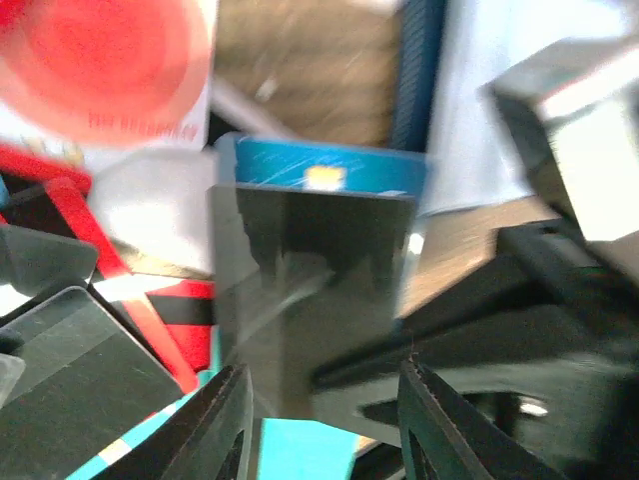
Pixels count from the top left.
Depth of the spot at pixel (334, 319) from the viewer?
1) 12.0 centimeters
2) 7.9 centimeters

1

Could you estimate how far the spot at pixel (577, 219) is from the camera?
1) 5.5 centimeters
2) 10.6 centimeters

2

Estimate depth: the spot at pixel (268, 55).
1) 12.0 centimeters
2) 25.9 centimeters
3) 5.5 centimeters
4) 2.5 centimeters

1

